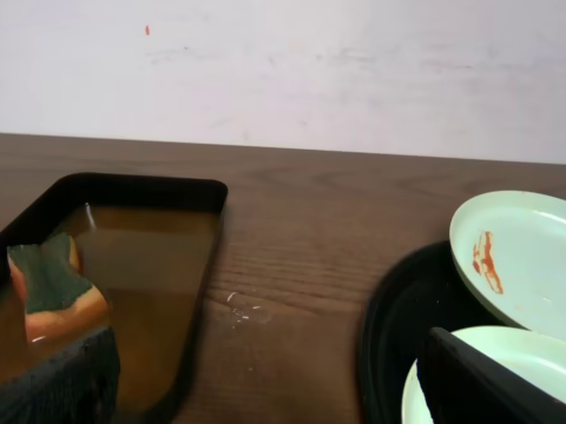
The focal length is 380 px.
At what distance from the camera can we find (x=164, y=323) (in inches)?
11.87

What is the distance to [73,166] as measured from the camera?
0.53m

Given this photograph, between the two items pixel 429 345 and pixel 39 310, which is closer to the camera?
pixel 429 345

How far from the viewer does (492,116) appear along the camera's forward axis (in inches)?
22.80

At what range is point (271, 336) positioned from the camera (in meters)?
0.30

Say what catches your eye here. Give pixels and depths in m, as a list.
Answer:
- tray (408,307): 0.330 m
- back mint plate (555,265): 0.363 m

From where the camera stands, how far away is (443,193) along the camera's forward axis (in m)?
0.52

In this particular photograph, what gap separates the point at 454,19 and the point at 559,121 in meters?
0.24

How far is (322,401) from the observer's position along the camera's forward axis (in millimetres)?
257

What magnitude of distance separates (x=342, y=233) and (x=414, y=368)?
0.579 ft

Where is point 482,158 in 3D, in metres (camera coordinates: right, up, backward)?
(0.317, 0.085, -0.617)

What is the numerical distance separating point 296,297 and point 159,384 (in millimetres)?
133

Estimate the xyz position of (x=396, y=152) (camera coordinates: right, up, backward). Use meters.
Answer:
(0.179, 0.094, -0.613)

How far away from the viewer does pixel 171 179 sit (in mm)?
422

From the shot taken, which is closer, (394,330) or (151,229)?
(394,330)

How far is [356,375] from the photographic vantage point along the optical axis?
10.84 inches

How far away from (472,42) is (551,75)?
0.424 feet

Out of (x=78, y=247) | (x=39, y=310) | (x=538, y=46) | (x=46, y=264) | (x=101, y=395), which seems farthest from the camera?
(x=538, y=46)
